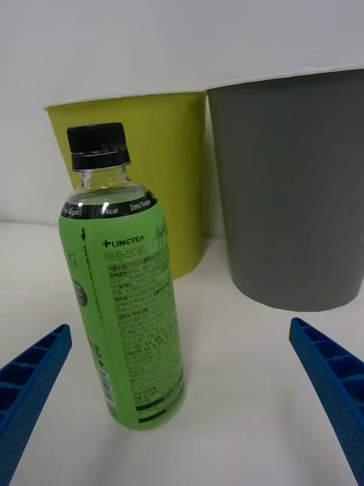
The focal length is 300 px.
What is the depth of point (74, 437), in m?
0.22
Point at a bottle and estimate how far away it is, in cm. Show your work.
Pixel: (122, 280)
Opposite edges: (74, 287), (169, 263)
Size in pixels = √((169 - 74)² + (287 - 263)²) = 98 px
True size ≈ 5.8 cm
Distance = focal length · true size / size in pixels = 300 · 5.8 / 98 = 17.8 cm
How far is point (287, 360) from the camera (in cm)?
26.5
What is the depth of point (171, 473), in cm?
19.0
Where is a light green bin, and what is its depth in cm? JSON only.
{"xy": [162, 175], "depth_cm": 33.3}
